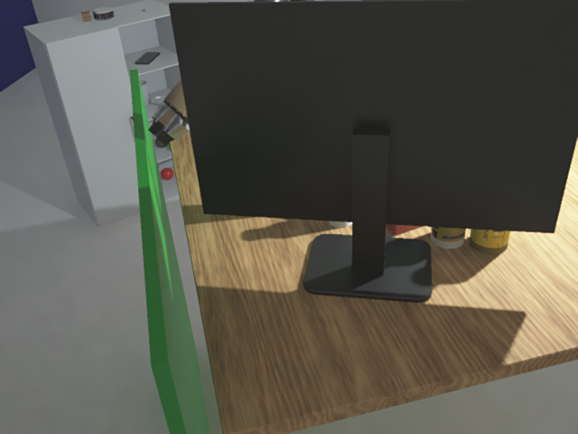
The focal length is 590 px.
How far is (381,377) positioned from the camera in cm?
85.1

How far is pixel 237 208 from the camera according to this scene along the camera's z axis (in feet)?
3.382

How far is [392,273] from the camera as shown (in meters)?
1.026

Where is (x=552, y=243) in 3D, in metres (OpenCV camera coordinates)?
(0.488, 0.049, 1.085)

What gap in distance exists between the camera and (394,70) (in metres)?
0.841

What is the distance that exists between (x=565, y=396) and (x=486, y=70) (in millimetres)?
1389

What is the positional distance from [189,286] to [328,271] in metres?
1.412

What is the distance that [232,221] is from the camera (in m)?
1.207

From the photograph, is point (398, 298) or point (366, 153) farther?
point (398, 298)

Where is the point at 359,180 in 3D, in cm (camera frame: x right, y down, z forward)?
(11.2, -5.8, 92.4)

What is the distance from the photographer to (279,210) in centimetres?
101.7

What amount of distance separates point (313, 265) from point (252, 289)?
4.72 inches

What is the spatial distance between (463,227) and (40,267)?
6.790ft

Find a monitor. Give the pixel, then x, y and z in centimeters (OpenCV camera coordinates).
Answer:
[381,123], at (14.1, -14.2, 89.1)

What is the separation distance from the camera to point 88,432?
71.30 inches

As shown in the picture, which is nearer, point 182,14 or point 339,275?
point 182,14

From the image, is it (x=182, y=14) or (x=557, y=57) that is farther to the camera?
(x=182, y=14)

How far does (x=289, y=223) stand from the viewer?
1187mm
